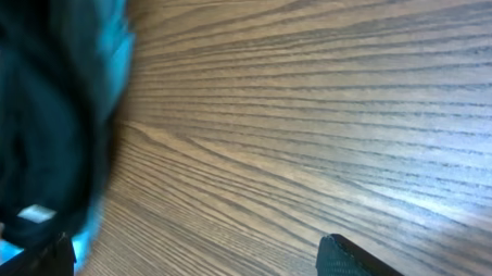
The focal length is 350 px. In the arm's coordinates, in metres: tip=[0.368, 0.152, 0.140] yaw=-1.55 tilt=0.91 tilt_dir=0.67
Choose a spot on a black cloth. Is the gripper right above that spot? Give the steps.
Black cloth: at (65, 143)
Spot straight below the gripper: (349, 231)
Gap right in the image ≈ -0.234 m
Gap up in the image ≈ 0.072 m
Image right, in the arm's axes = (cos(yaw), sin(yaw)) = (cos(-1.55), sin(-1.55)) = (0.021, -1.000)
Image up, in the arm's axes = (-sin(yaw), cos(yaw)) = (1.000, 0.021)
Move = gap right × image right + gap up × image up = -0.234 × (0.021, -1.000) + 0.072 × (1.000, 0.021) = (0.067, 0.236) m
Target = tip + move = (0.368, 0.152) + (0.067, 0.236) = (0.435, 0.388) m
Distance to move = √(0.067² + 0.236²) = 0.245 m
Lined up (within 0.02 m)? 0.245 ≥ 0.02, so no
